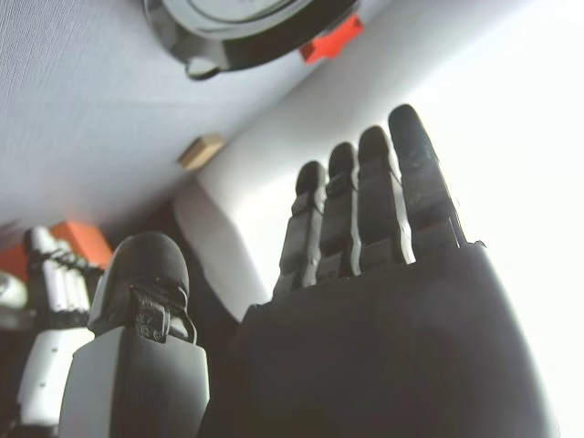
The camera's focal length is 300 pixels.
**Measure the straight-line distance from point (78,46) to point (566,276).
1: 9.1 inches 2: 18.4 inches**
2

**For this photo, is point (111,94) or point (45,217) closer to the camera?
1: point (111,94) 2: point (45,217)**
1

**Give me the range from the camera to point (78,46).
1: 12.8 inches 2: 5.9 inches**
2

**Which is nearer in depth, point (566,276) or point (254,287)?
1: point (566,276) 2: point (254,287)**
1

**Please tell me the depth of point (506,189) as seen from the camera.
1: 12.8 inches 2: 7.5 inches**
1

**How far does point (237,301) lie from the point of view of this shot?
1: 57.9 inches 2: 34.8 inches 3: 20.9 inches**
3

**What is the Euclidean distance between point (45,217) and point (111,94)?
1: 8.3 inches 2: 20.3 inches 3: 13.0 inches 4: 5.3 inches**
1

